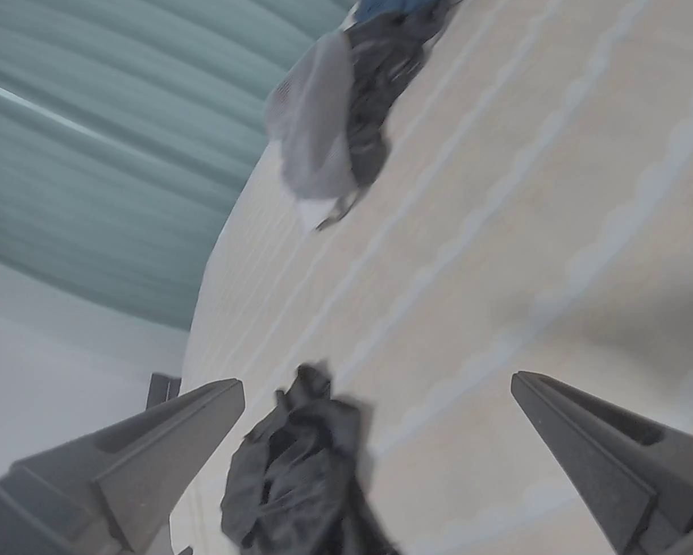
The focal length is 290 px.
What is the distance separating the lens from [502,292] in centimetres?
15.8

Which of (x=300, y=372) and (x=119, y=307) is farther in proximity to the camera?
(x=119, y=307)

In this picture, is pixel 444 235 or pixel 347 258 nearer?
pixel 444 235

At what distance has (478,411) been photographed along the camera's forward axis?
0.152 metres

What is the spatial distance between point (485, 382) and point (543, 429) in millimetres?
85

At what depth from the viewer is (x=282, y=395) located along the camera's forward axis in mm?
316

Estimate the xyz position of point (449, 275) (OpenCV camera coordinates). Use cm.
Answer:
(7.0, 0.0, 19.4)

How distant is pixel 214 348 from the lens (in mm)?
796

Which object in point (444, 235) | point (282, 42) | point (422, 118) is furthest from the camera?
point (282, 42)

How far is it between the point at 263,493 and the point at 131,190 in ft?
6.314

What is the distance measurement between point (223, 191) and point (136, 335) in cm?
167.0

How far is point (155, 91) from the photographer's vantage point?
116.7 cm

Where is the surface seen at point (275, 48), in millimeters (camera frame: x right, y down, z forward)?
(-364, -1076, 1137)

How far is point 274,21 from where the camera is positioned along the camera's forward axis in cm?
104.1

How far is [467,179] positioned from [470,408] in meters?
0.155

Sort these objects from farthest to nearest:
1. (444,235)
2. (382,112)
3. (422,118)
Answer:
(382,112) > (422,118) > (444,235)

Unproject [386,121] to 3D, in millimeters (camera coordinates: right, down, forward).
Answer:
(48, -194, 333)

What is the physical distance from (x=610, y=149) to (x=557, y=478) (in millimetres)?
169

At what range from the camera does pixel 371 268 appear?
27.5 cm

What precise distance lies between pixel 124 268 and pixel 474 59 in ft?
8.408

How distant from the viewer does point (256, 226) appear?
2.560 feet

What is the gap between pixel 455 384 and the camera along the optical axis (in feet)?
0.560

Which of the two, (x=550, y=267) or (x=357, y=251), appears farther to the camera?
(x=357, y=251)
